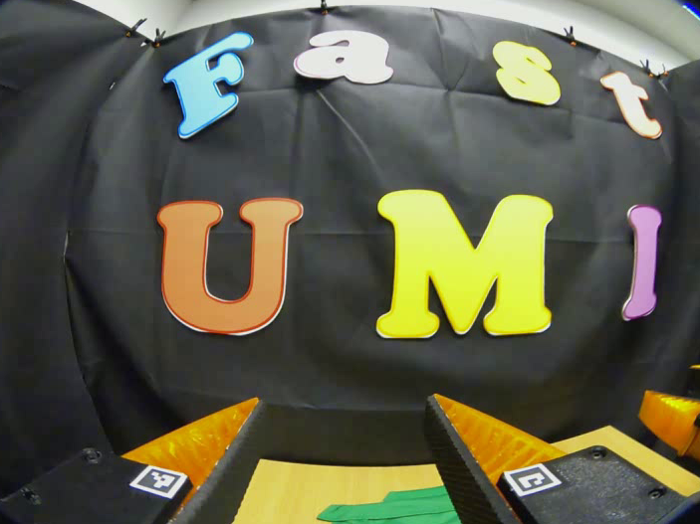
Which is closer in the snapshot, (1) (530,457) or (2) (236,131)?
(1) (530,457)

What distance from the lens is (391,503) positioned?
399 millimetres

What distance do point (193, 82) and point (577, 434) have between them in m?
1.329

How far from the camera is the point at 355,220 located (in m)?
0.549

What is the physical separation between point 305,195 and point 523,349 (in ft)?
1.702

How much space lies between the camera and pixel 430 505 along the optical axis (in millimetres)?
384

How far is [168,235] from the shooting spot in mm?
558

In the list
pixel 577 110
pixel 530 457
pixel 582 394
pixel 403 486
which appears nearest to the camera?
pixel 530 457

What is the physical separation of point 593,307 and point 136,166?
3.398 feet

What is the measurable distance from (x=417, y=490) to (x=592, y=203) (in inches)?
29.97

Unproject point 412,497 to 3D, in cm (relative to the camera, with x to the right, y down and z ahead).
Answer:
(11.4, 48.1, 41.5)

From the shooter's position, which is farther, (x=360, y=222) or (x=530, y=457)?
(x=360, y=222)

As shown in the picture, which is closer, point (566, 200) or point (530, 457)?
point (530, 457)

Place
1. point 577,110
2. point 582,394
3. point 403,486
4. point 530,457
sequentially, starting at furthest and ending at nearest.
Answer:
point 577,110
point 582,394
point 403,486
point 530,457

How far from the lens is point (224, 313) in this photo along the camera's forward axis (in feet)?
1.776

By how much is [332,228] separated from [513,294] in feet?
1.162

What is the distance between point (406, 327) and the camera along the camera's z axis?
0.529m

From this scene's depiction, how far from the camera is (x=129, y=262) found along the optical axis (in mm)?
536

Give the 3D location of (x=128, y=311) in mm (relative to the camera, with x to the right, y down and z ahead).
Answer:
(-445, 109, 522)

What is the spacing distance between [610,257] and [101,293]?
107.1 cm

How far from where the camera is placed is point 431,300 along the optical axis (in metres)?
0.532

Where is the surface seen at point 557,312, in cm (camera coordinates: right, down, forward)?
(40.1, 10.7, 51.6)

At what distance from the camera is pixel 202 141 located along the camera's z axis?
1.876ft
